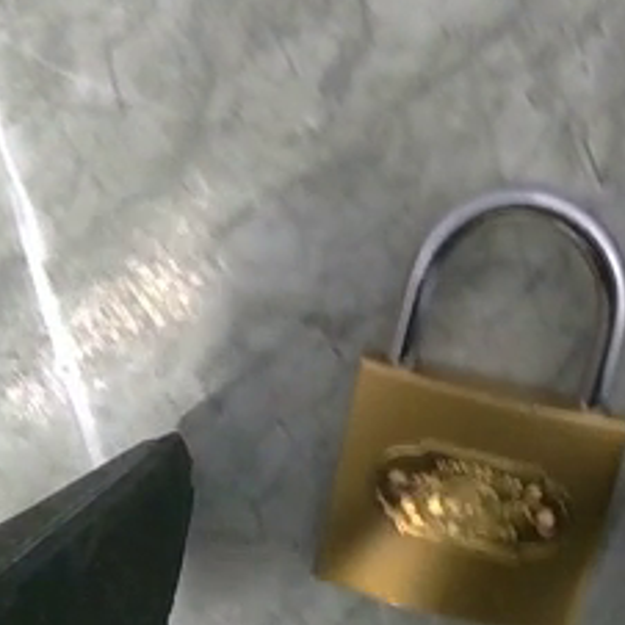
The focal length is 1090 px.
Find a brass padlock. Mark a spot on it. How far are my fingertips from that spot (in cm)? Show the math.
Where the fingertips would meet: pixel (429, 473), depth ≈ 14.9 cm
Brass padlock: pixel (471, 482), depth ≈ 14.2 cm
Forward = object depth − fingertip depth = 14.2 − 14.9 = -0.7 cm
Right of the fingertips ≈ 0.6 cm
Down from the fingertips ≈ 0.0 cm
Total distance = √(forward² + right² + down²) = √((-0.7)² + 0.6² + 0.0²) = 0.9 cm
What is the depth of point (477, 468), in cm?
14.2
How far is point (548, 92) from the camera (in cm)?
14.4
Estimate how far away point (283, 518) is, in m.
0.155
